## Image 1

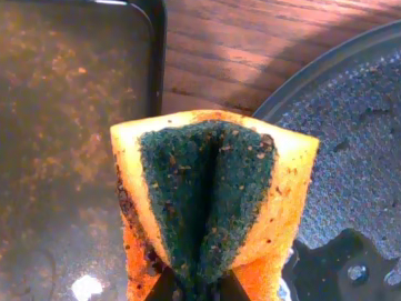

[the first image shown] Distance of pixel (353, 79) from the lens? 22.0 cm
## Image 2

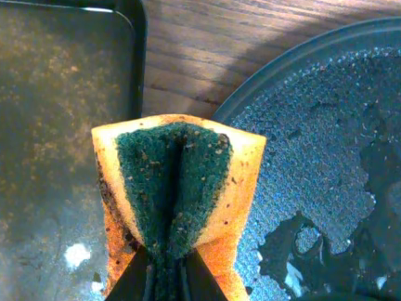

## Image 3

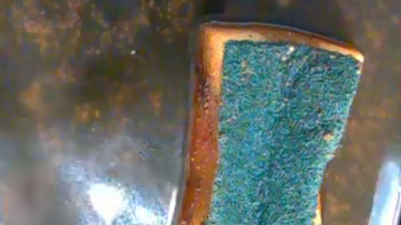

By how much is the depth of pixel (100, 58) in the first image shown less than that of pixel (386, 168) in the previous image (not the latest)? 3.9 cm
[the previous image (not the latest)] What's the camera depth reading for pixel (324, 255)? 24.2 cm
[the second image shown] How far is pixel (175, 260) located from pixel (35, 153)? 15.7 cm
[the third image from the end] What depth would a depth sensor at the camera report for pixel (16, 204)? 20.5 cm
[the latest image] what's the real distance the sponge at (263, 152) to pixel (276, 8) 5.3 cm
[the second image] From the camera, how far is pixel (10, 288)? 19.7 cm
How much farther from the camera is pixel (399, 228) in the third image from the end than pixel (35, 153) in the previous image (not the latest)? 3.8 cm
